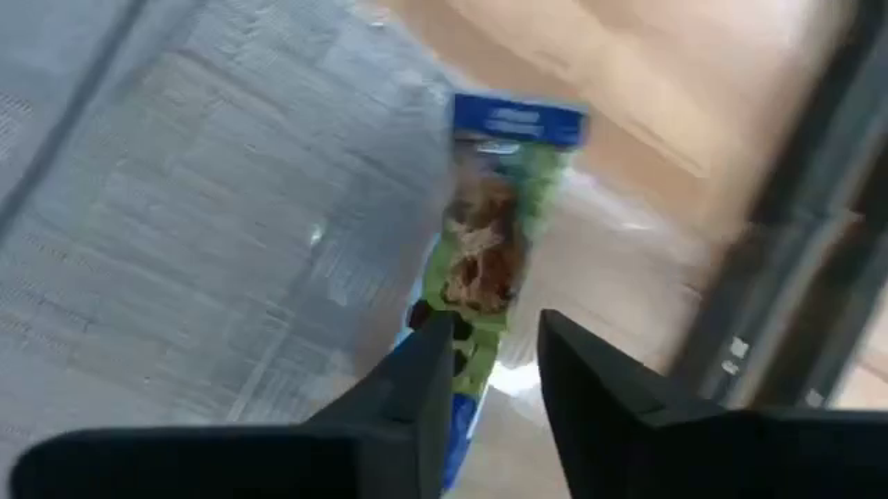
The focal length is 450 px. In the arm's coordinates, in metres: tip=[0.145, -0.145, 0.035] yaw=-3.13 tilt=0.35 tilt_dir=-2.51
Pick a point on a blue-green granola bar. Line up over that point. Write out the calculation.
Blue-green granola bar: pixel (494, 221)
Going straight down, the gripper lands at: (436, 277)
Error right in the picture: about 0.008 m
Error up in the picture: about 0.024 m
Picture right, in the arm's axes = (cos(yaw), sin(yaw)) = (cos(-3.13), sin(-3.13)) = (-1.000, -0.012)
Picture up, in the arm's axes = (-sin(yaw), cos(yaw)) = (0.012, -1.000)
Move = error right * picture right + error up * picture up = 0.008 * (-1.000, -0.012) + 0.024 * (0.012, -1.000) = (-0.008, -0.024) m
Target = tip + move = (0.145, -0.145) + (-0.008, -0.024) = (0.137, -0.169) m
Distance to move = sqrt((-0.008)^2 + (-0.024)^2) = 0.025 m
Lined up before the move (within 0.02 m)? 0.025 >= 0.02, so no
